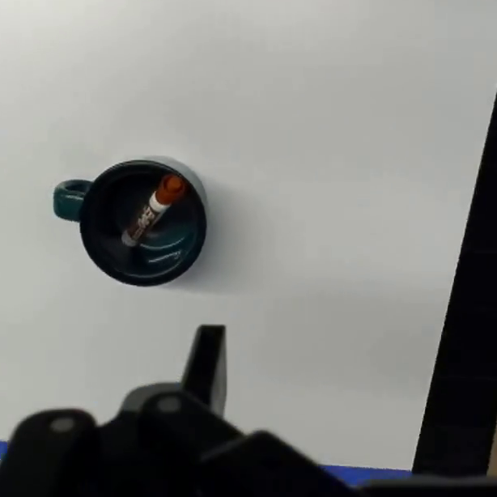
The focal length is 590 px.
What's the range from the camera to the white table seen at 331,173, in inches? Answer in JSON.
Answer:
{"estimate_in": 22.7}
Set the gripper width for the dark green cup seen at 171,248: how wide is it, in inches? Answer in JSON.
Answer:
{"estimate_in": 4.3}
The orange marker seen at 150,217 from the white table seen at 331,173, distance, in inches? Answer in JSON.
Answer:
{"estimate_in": 7.2}
